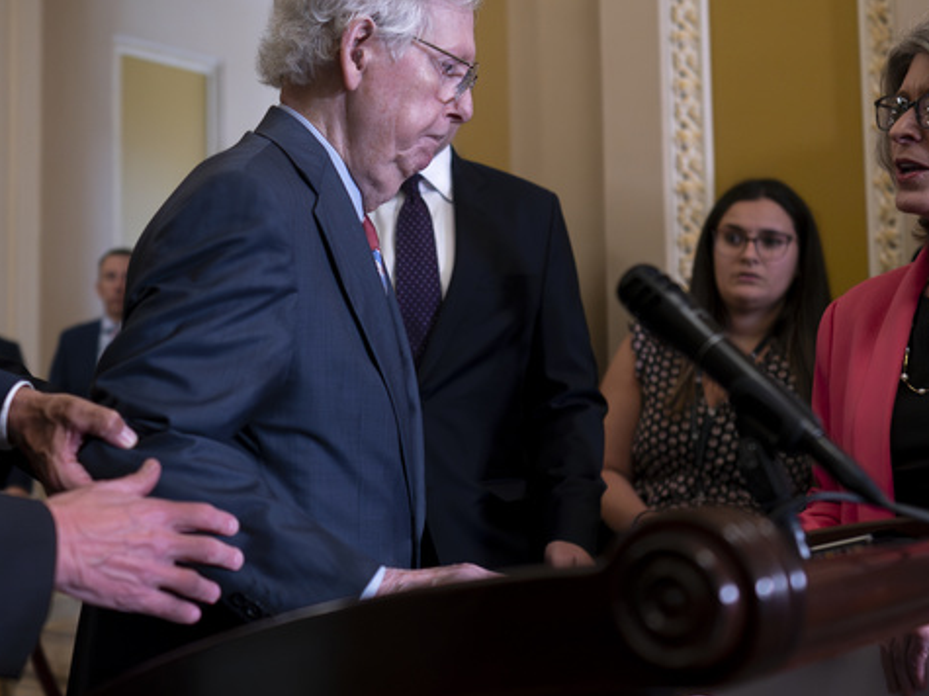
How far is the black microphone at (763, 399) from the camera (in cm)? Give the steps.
Edge pixels: (629, 269), (879, 506)
Actual span across the line of sight ~ 24.6 cm
Span in the image = sqrt((879 - 629)**2 + (506 - 269)**2) = 344 px
Focal length ~ 1480 px
Depth = focal length * actual span / span in the image = 1480 * 24.6 / 344 = 105.8 cm
